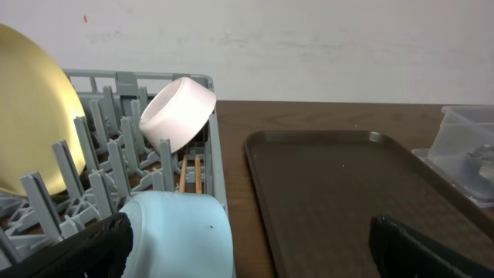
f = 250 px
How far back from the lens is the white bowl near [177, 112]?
Roughly 31.2 cm
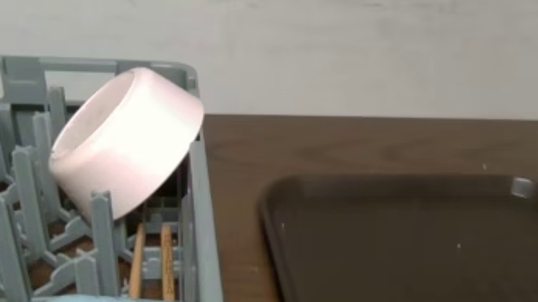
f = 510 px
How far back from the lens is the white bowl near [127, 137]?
Roughly 31.3 cm
